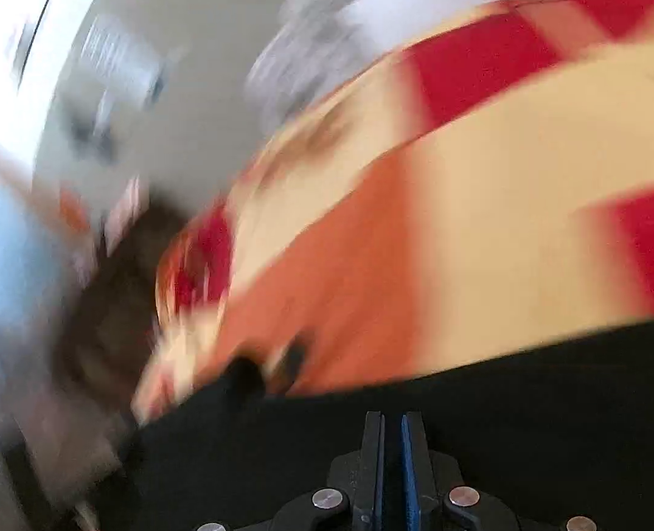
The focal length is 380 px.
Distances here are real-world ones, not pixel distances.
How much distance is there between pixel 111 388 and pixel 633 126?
2.520m

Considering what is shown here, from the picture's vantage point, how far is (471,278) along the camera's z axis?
0.466ft

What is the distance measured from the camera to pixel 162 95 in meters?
1.477

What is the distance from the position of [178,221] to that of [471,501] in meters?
2.059

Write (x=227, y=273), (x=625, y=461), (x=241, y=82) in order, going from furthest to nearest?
(x=241, y=82), (x=227, y=273), (x=625, y=461)

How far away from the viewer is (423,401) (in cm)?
11.7

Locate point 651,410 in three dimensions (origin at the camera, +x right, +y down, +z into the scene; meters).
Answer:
(0.085, 0.035, 0.066)

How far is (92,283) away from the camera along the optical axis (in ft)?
5.109

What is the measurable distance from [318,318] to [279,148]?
22.1 centimetres

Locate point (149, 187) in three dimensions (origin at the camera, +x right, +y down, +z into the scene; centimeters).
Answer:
(-94.4, -43.9, 181.8)

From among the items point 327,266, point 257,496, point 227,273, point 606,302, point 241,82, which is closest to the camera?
point 606,302

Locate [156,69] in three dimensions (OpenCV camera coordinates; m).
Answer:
(-0.779, -0.892, 1.389)

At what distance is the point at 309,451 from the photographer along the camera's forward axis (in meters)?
0.128

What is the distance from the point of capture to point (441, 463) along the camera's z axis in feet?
0.267

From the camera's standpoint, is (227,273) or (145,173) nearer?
(227,273)

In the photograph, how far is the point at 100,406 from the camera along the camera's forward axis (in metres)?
1.963

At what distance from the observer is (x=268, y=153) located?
37.8 cm

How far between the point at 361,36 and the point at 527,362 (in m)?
0.938

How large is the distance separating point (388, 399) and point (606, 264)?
3.59 inches

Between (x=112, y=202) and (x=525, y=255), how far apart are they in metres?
2.406

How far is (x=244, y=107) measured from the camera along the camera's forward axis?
144.0cm

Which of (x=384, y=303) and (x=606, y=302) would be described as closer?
(x=606, y=302)

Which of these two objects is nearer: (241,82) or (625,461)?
(625,461)
